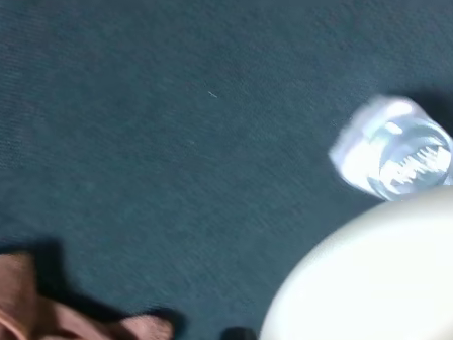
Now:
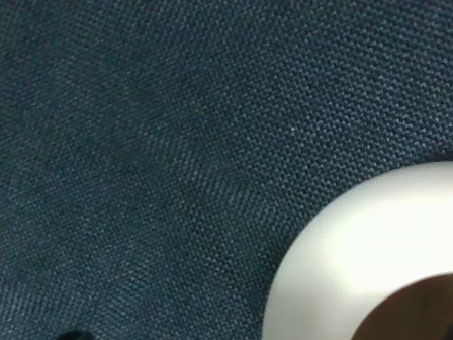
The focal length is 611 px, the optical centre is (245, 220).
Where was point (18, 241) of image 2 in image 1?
out of view
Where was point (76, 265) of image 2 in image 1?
out of view
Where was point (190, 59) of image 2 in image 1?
out of view
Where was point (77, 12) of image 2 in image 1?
out of view
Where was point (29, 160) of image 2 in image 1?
out of view
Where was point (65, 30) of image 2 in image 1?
out of view
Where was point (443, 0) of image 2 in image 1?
out of view
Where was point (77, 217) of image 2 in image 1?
out of view
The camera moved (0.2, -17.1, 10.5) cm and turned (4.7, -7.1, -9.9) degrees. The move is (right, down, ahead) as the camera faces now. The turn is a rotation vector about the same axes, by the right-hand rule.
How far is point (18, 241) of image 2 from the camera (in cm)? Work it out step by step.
Same point in image 1: out of view, so can't triangulate
Estimated depth ≈ 19.8 cm
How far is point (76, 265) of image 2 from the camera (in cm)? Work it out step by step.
Same point in image 1: out of view, so can't triangulate
Estimated depth ≈ 19.6 cm
